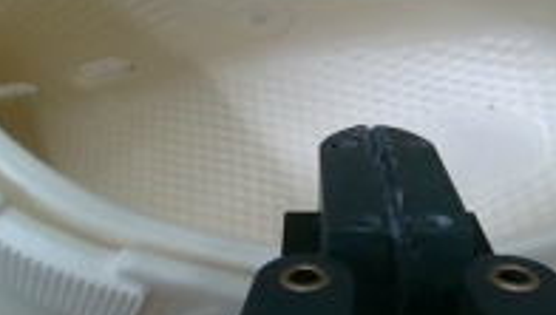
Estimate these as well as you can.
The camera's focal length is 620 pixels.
### Depth to the spot at (512,197), please.
It's about 14.8 centimeters away.

### Depth reading at the spot at (353,205)?
8.4 centimeters or so.

### What's the distance from my viewpoint to the spot at (302,131)?
17.4 centimeters, roughly.

### Is the spot at (373,191) in excess of 4 centimeters from the lens?
Yes.

